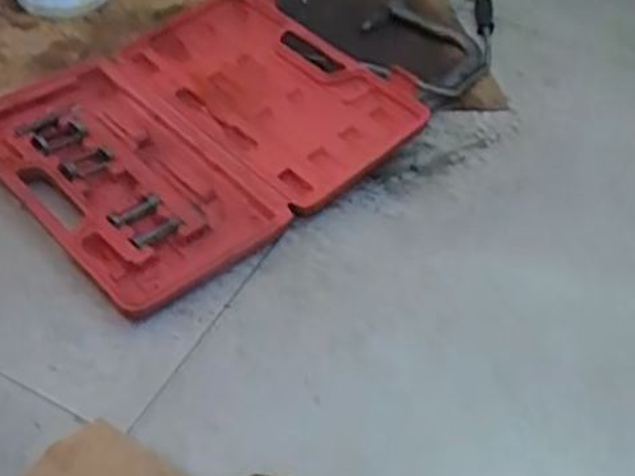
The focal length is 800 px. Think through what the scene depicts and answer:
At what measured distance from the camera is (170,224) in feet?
2.437

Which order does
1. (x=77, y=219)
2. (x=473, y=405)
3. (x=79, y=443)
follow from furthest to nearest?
(x=77, y=219), (x=473, y=405), (x=79, y=443)

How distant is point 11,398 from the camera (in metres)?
0.639

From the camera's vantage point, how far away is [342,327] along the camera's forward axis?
70.1 cm

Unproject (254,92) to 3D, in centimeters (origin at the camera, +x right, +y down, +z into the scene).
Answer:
(-7.5, -17.2, 93.7)

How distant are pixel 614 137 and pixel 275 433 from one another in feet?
1.895

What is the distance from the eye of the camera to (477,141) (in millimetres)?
928

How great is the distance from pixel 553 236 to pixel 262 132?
0.324 m

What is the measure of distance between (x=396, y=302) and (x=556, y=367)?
151 mm

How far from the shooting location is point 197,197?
768 millimetres

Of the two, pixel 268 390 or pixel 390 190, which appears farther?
pixel 390 190

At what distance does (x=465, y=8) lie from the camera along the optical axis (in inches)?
46.21

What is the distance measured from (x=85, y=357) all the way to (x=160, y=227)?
0.466ft

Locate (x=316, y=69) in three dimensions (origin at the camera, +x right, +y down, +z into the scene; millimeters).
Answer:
(-2, -191, 895)

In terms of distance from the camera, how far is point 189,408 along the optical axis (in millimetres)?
627

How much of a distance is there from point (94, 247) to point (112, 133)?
15.1 centimetres

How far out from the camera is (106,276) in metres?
0.700

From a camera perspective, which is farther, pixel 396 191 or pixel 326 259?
pixel 396 191

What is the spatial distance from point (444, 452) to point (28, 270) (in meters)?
0.398

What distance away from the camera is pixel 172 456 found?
608mm

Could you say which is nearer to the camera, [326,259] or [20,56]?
[326,259]

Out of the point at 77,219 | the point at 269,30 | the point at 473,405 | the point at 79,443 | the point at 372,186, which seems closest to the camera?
the point at 79,443

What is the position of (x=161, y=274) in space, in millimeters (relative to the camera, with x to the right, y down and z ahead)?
(-142, 34, 720)
